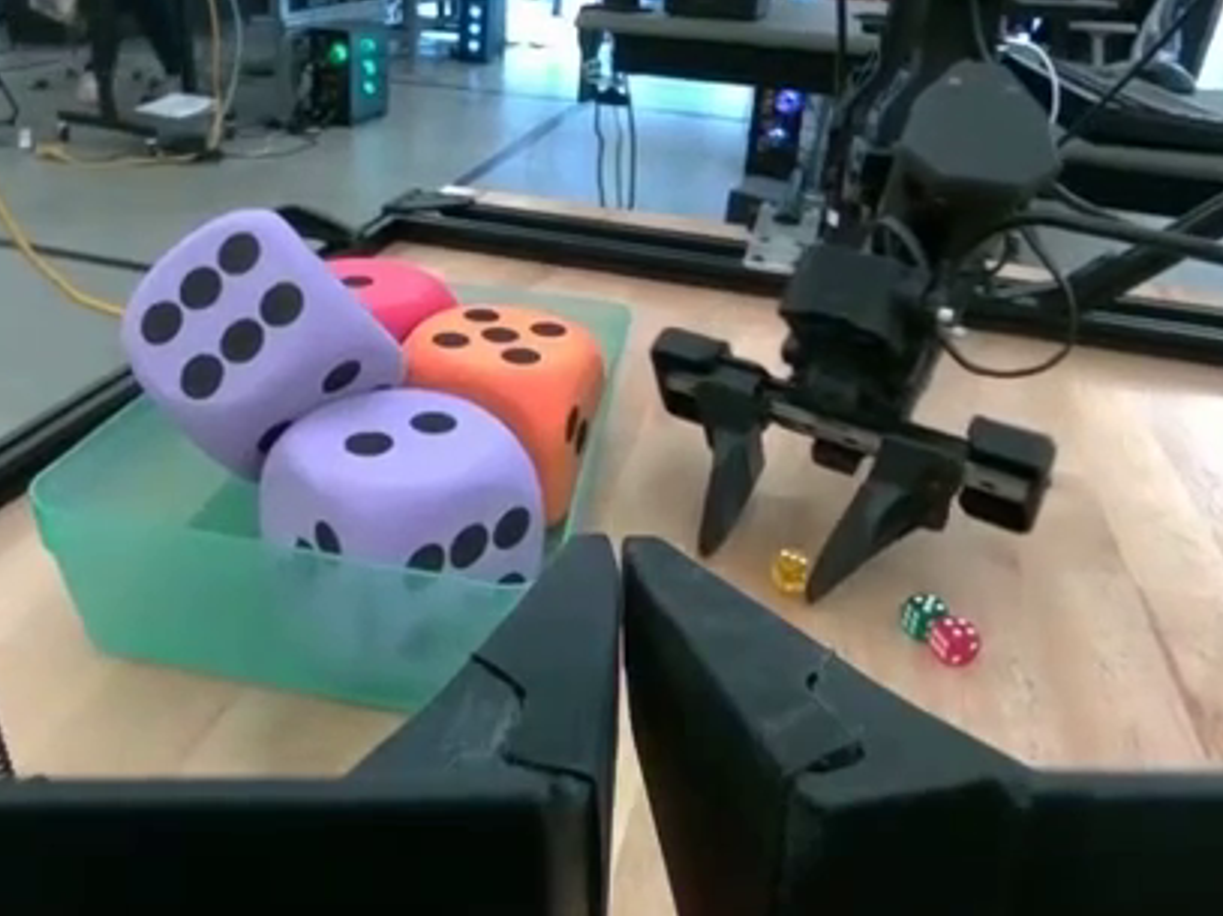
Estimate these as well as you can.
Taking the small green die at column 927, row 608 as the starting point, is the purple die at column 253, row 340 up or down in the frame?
up

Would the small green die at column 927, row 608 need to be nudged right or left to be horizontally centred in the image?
left

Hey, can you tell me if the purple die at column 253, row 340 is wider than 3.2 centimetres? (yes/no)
Yes

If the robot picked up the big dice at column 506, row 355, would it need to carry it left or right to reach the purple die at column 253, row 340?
left

